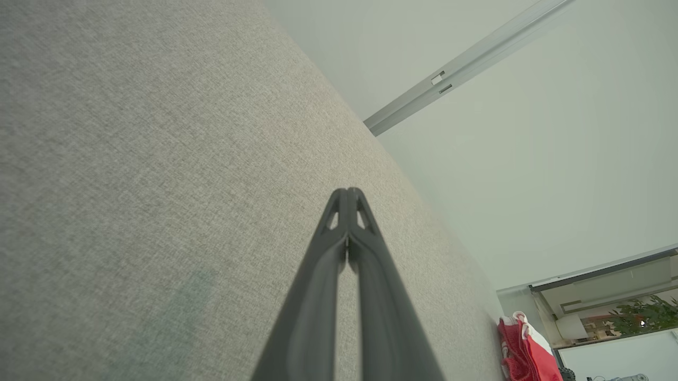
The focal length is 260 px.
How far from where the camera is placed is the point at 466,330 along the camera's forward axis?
35.4cm

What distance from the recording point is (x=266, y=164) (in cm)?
20.0

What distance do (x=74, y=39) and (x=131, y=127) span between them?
0.188 ft

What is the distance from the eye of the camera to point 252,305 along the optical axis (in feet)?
0.487

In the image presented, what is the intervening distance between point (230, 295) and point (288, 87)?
0.211 meters

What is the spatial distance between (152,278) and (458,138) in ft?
2.382

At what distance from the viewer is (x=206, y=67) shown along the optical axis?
0.642 ft

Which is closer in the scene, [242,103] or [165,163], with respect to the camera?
[165,163]

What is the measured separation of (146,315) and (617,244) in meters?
1.280

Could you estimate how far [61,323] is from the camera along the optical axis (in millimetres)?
92

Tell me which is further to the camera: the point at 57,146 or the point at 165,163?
the point at 165,163

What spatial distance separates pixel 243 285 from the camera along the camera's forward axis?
0.489 ft

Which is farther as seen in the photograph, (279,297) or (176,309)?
(279,297)

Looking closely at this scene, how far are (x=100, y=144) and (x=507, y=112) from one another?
2.463 feet

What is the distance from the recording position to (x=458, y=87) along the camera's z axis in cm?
60.4

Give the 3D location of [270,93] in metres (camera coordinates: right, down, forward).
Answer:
(-0.063, -0.085, 0.244)

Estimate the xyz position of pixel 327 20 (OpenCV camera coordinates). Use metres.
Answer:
(-0.022, -0.353, 0.553)

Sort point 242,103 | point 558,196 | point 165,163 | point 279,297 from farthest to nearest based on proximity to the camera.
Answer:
point 558,196, point 242,103, point 279,297, point 165,163

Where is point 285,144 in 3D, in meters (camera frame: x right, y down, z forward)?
(-0.045, -0.034, 0.226)

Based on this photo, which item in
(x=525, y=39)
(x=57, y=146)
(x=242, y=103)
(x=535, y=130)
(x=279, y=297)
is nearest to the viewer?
(x=57, y=146)

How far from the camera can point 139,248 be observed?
0.119m

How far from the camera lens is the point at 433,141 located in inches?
28.01

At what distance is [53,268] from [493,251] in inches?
44.50
